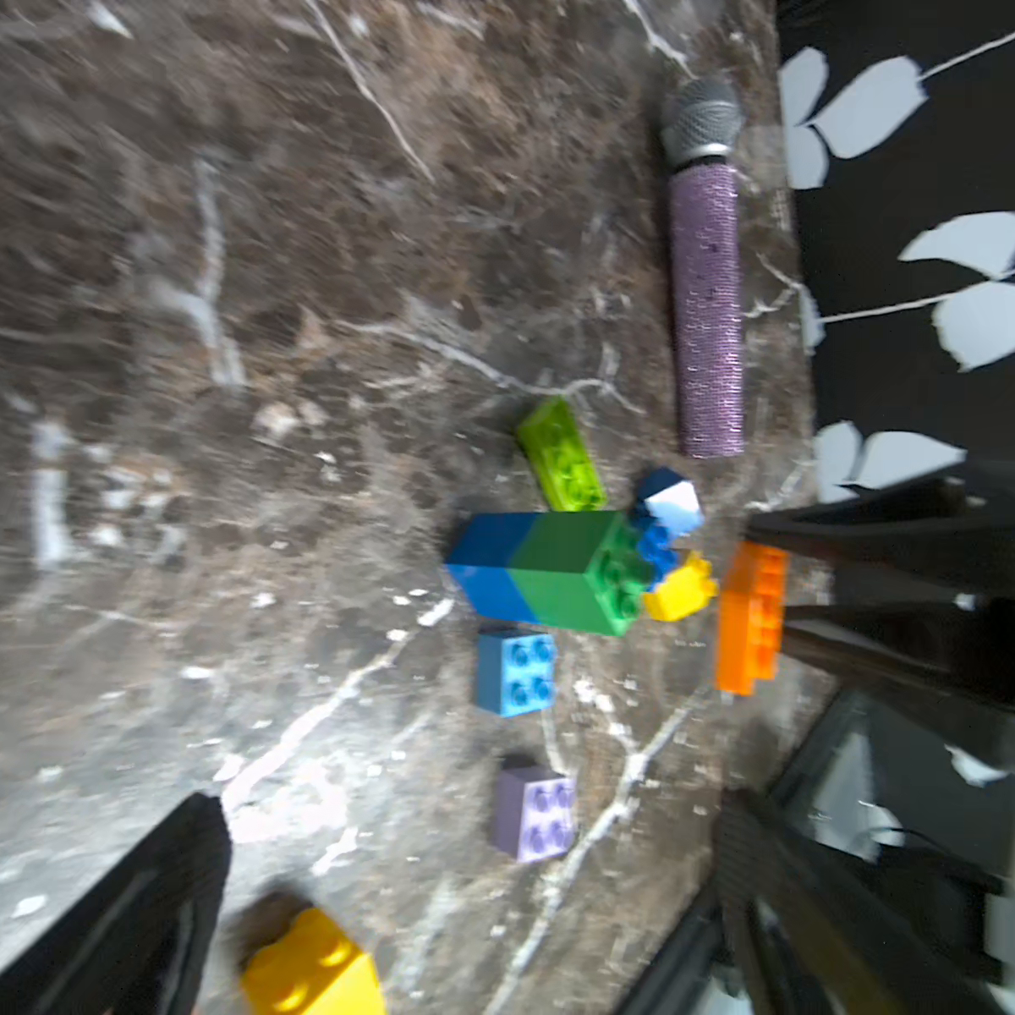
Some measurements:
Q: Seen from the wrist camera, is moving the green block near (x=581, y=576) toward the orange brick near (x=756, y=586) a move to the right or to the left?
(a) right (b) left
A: a
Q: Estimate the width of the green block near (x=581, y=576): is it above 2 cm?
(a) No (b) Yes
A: b
